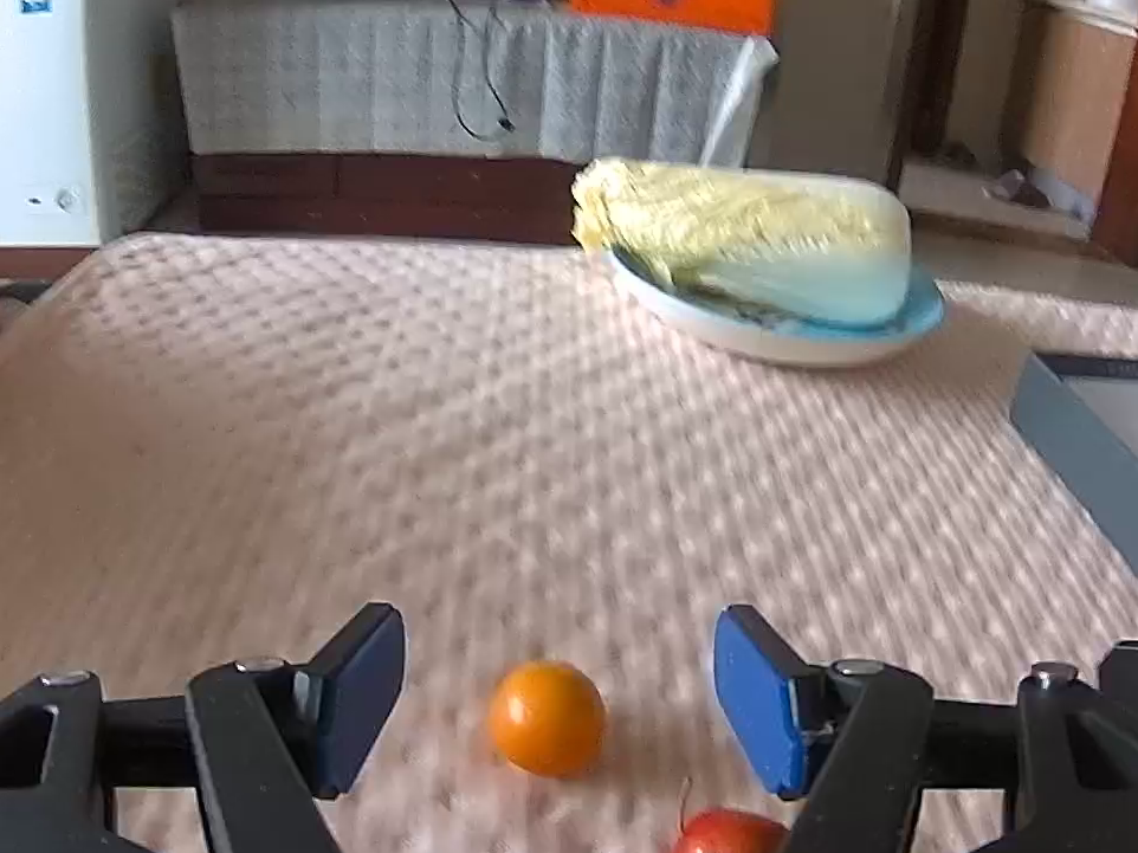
distance camera the pink quilted cover at <218, 447>
Answer:
350 mm.
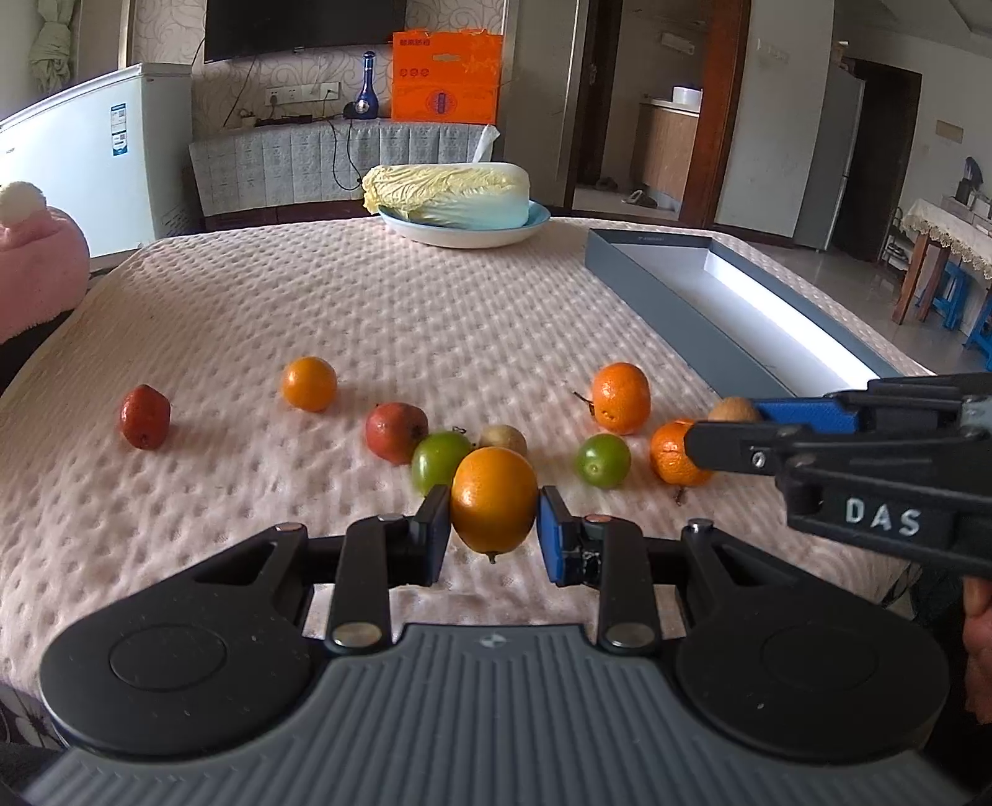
distance camera the red fruit at <394, 426>
Answer:
213 mm.
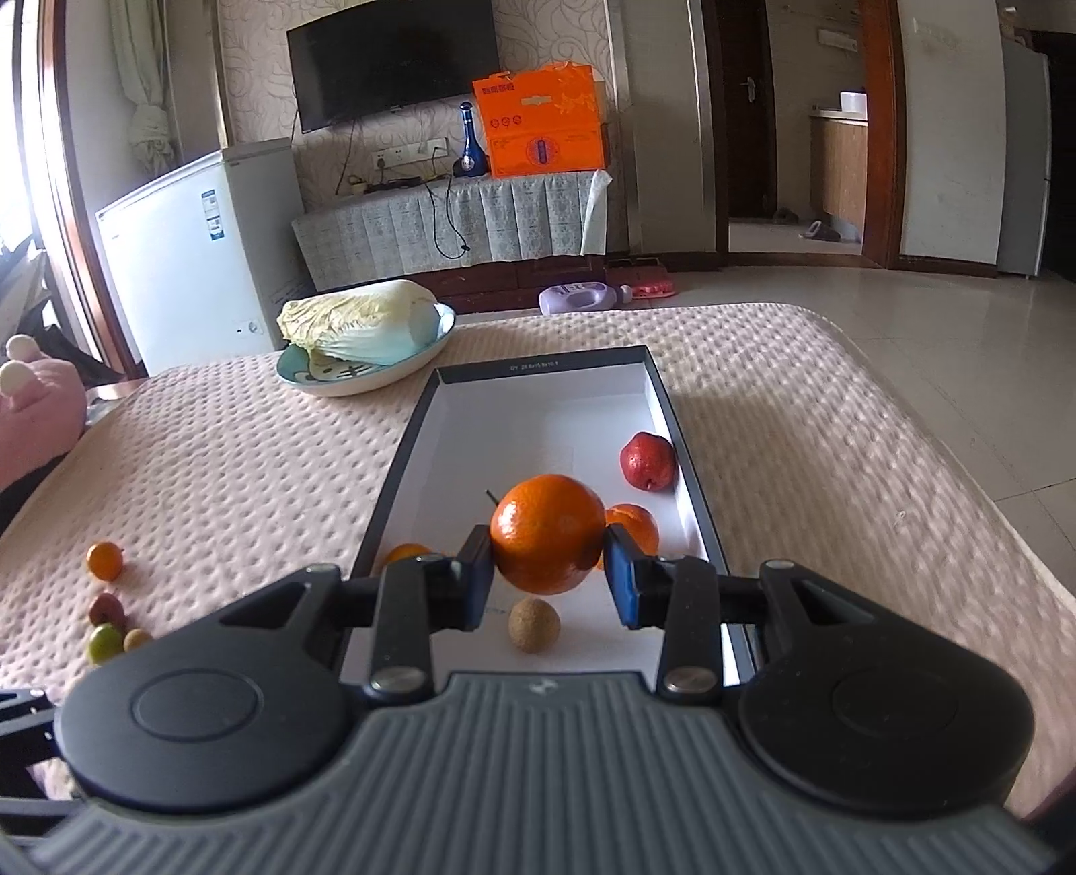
distance camera the red fruit at <647, 457>
Answer:
290 mm.
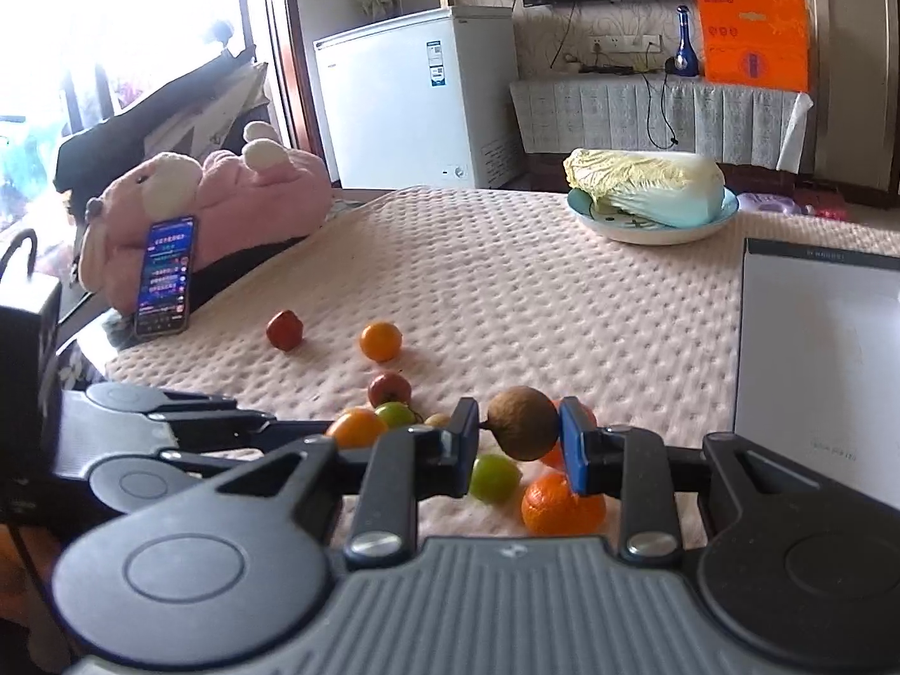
distance camera the phone
Answer:
443 mm.
